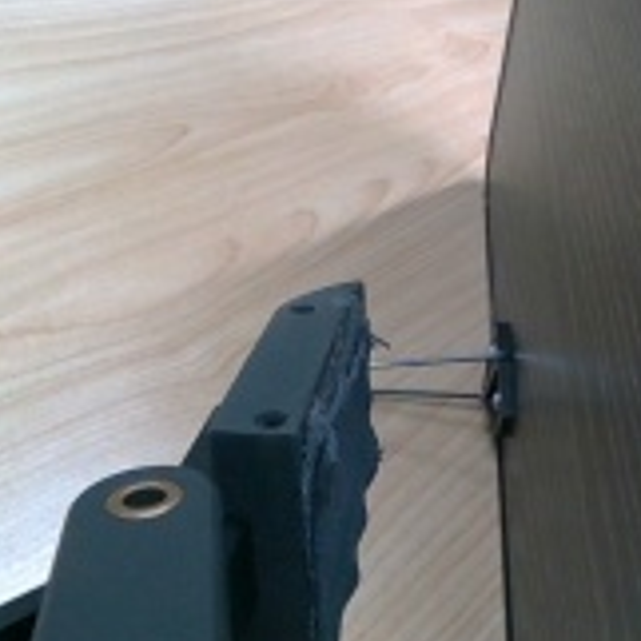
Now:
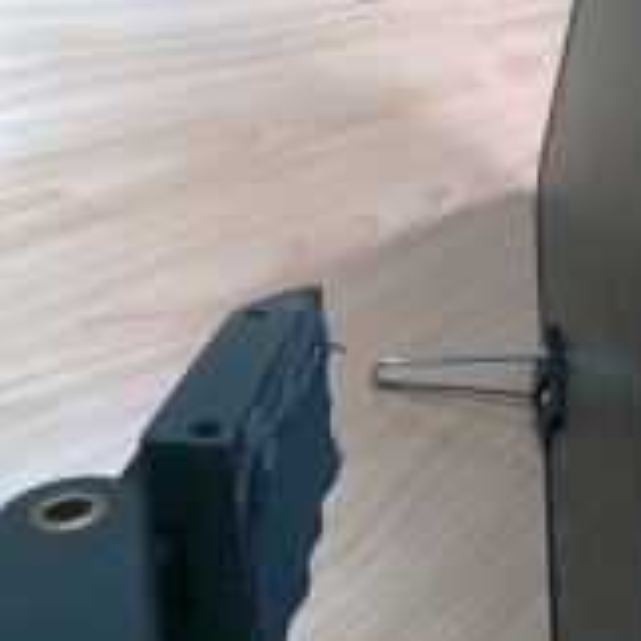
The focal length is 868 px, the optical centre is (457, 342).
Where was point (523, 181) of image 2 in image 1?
[471, 170]
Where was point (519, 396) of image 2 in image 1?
[469, 398]
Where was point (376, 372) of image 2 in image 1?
hidden
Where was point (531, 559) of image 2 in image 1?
[485, 572]
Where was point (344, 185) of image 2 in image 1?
[280, 179]
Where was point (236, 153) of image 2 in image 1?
[163, 148]
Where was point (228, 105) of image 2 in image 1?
[154, 97]
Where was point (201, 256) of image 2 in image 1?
[123, 260]
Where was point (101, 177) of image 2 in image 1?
[12, 177]
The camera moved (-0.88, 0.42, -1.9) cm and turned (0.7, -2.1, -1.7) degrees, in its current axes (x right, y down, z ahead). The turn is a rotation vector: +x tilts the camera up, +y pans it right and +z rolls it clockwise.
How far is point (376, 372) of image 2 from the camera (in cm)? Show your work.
Same point in image 1: hidden, so can't triangulate
Depth: about 33.6 cm
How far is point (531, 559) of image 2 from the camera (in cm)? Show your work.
Same point in image 1: (485, 572)
Lens distortion: small
Without the rotation = (485, 572) rotated by (-0.7, 2.1, 1.7) degrees = (510, 585)
Disparity in y = 585 - 559 = 26 px
Pixels from centre = 585 - 342 = 243 px
Depth = (focal length * move down - pixels from centre * move ahead) / disparity = (868 * 0.42 - 243 * (-1.9)) / 26 = (364.56 - (-461.7)) / 26 = 826.26 / 26 = 31.8 cm
